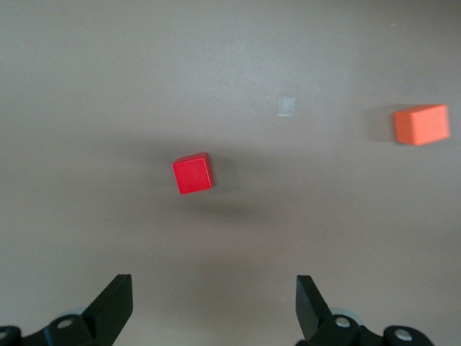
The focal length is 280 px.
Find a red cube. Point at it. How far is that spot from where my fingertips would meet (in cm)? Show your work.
Where the fingertips would meet: pixel (215, 281), depth ≈ 16.4 cm
Red cube: pixel (193, 174), depth ≈ 40.8 cm
Ahead = object depth − fingertip depth = 40.8 − 16.4 = 24.4 cm
Right of the fingertips ≈ -4.7 cm
Down from the fingertips ≈ -6.5 cm
Total distance = √(ahead² + right² + down²) = √(24.4² + (-4.7)² + (-6.5)²) = 25.7 cm
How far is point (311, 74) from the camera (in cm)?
42.7
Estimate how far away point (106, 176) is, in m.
0.462
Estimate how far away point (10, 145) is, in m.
0.449
